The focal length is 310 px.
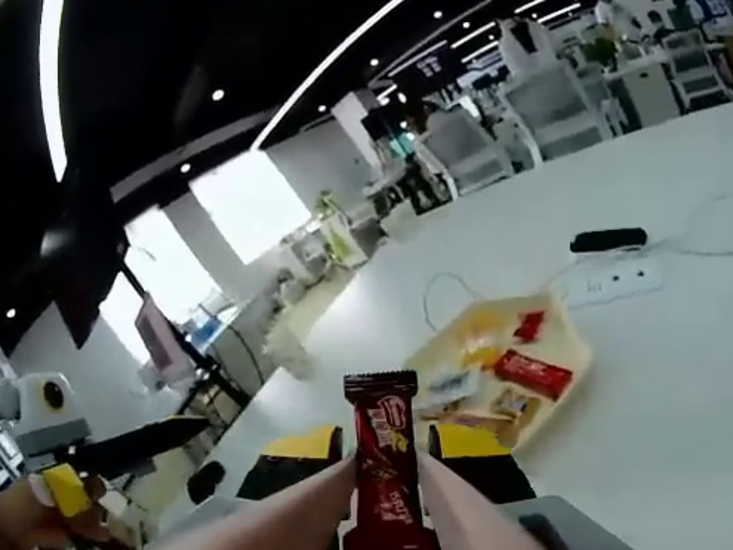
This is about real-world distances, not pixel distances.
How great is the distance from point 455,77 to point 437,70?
0.16 m

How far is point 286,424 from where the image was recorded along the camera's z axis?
0.47 meters

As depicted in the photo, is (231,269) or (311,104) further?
(311,104)

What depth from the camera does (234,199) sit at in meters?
4.90

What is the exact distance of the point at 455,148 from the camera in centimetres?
186.6

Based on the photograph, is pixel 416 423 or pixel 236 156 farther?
pixel 236 156

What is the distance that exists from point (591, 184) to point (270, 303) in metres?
4.89

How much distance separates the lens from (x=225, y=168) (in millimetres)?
4874

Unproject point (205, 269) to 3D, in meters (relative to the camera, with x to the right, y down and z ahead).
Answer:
(-2.488, -0.100, 4.384)

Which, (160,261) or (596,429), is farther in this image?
(160,261)

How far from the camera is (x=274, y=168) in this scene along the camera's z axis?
5439 mm

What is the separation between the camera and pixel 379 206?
12.246ft

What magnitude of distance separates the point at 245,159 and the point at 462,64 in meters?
4.28

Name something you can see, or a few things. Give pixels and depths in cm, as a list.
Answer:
- beige tray (563, 355): 24.9 cm
- red snack bar (384, 485): 9.8 cm
- white power strip (615, 277): 27.8 cm

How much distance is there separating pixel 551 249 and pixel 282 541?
0.48 m

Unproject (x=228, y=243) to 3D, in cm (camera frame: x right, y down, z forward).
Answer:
(-221.9, -50.4, 470.0)

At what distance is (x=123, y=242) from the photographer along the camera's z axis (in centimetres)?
47.5

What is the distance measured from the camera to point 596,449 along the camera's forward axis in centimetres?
15.9
